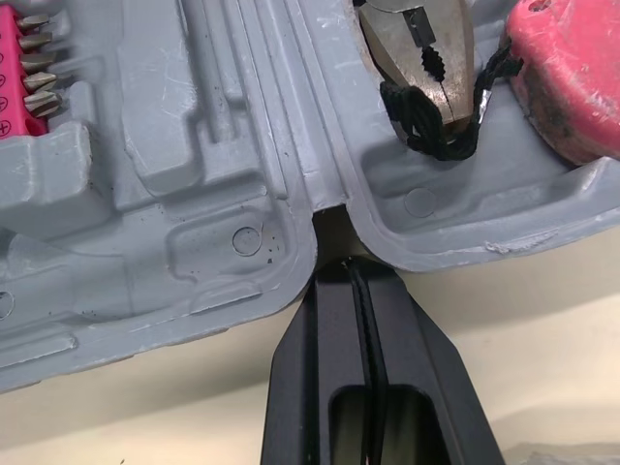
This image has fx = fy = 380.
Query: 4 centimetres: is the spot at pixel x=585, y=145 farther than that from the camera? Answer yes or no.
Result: yes
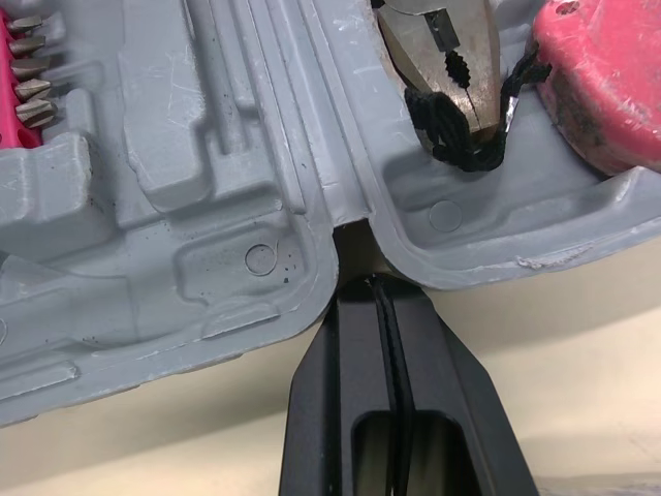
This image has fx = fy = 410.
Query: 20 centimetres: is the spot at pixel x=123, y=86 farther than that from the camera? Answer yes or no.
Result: no
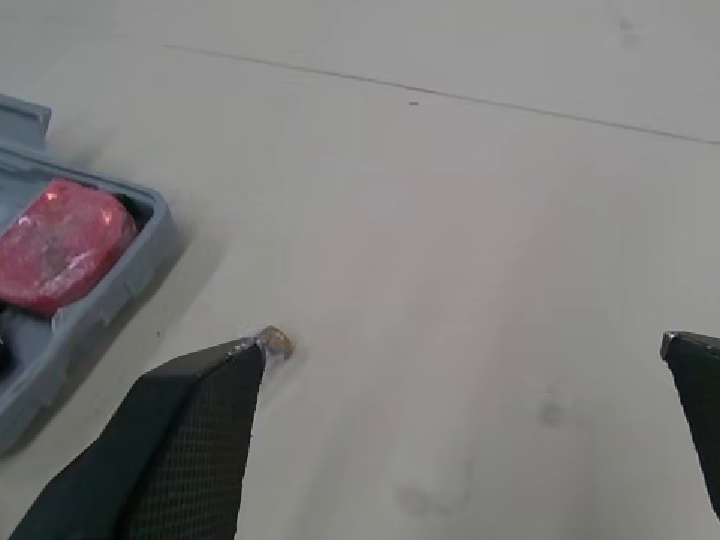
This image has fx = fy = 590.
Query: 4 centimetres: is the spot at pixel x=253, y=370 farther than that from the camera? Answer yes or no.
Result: yes
